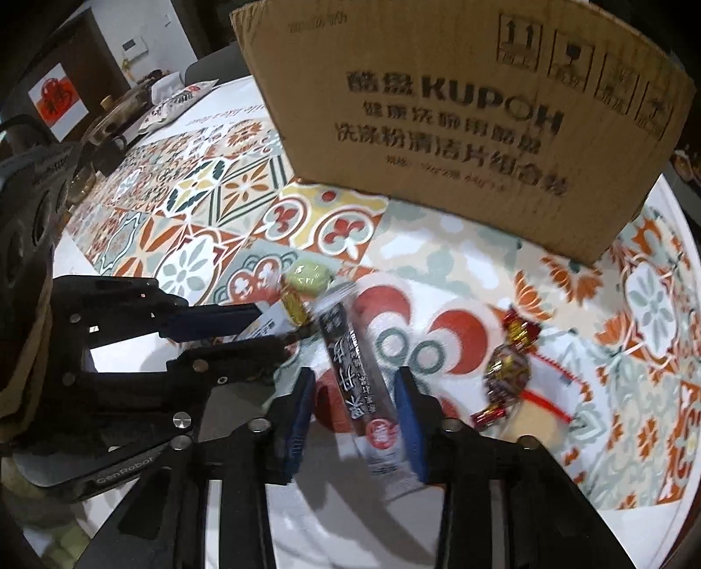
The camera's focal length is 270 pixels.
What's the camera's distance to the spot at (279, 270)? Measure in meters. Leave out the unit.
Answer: 0.17
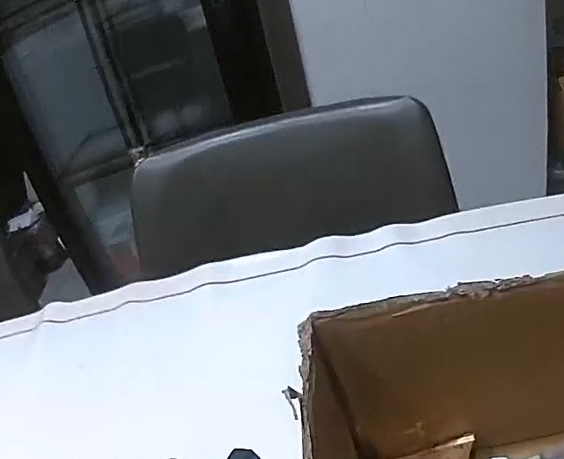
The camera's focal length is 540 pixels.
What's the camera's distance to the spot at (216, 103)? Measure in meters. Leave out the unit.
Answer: 1.41
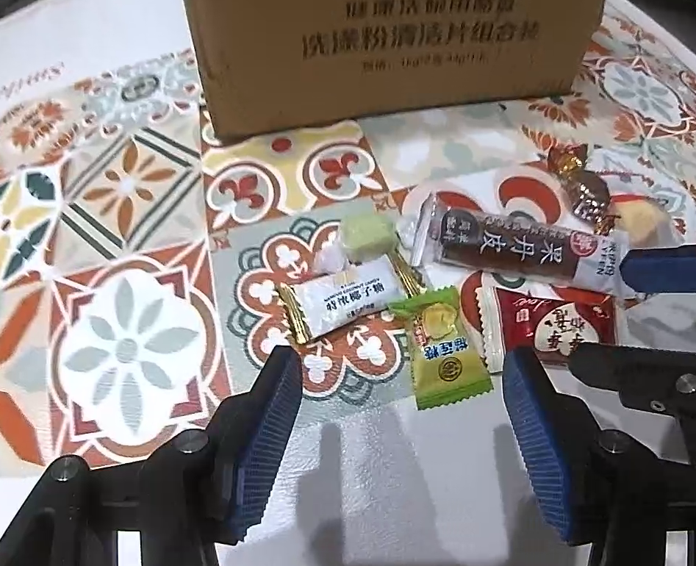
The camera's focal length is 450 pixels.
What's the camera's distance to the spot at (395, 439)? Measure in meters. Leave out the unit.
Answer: 0.16
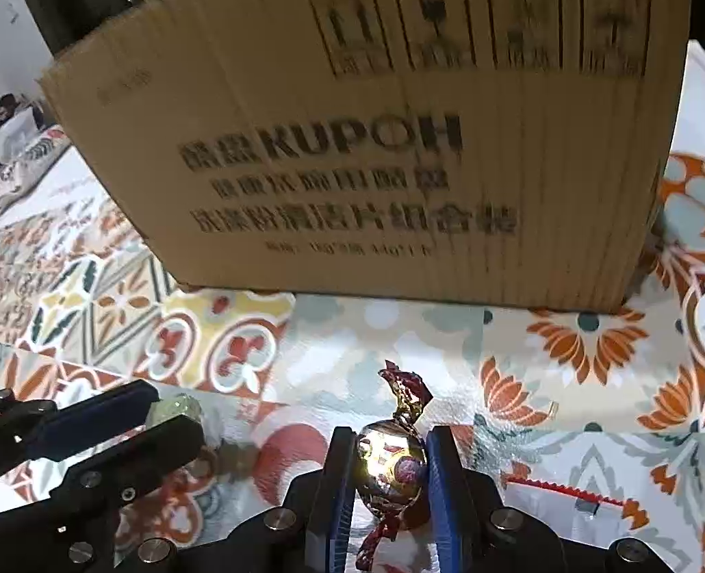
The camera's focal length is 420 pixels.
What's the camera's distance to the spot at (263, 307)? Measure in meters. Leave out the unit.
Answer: 0.21
